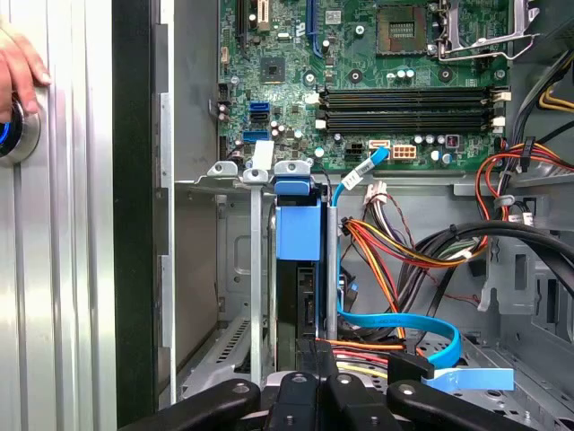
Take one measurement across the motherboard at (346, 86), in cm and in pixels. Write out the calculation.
Actual span: about 23.7 cm
Edge pixels: (219, 86), (505, 86)
Apparent span = 505 - 219 = 286 px
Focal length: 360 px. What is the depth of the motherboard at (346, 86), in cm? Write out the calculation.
Distance from the camera = focal length * actual span / apparent span = 360 * 23.7 / 286 = 29.8 cm
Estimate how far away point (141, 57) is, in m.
0.160
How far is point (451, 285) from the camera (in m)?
0.314
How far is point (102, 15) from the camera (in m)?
0.339
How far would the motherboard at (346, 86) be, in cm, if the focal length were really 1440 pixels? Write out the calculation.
Distance from the camera = focal length * actual span / apparent span = 1440 * 23.7 / 286 = 119.3 cm
